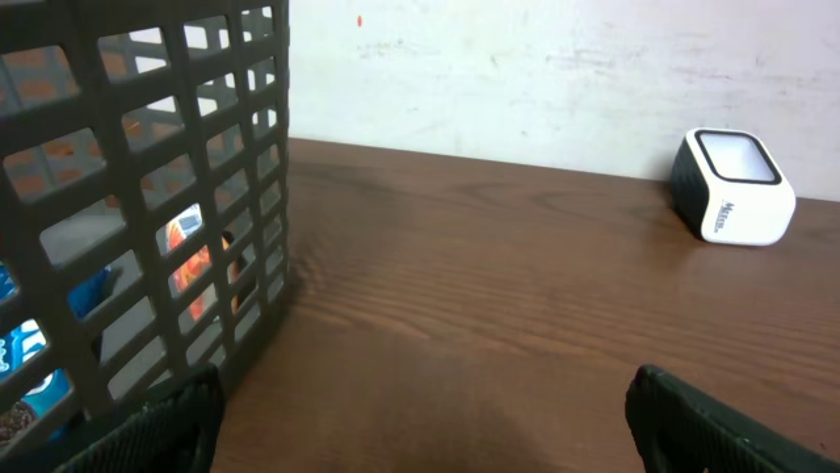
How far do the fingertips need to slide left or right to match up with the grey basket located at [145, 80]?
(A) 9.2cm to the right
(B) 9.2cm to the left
B

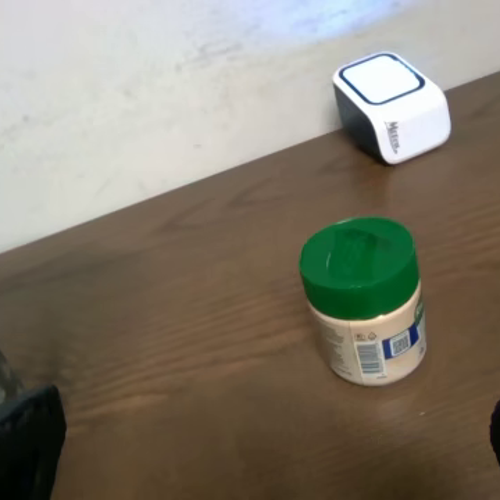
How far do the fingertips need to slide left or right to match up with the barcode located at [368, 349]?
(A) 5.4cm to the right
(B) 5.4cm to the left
A

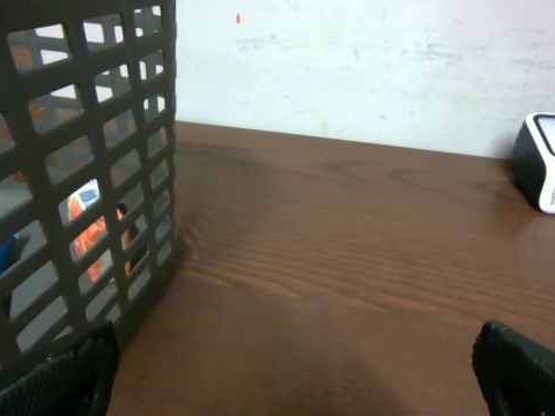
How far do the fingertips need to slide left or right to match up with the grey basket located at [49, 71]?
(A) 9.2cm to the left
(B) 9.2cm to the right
A

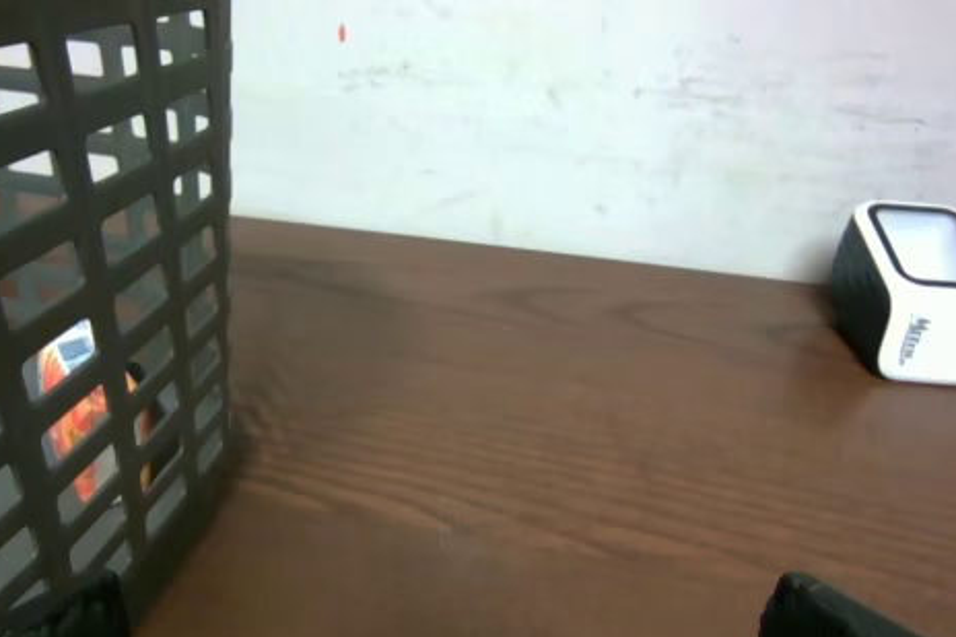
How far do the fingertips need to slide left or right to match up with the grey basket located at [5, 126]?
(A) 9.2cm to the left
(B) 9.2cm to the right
A

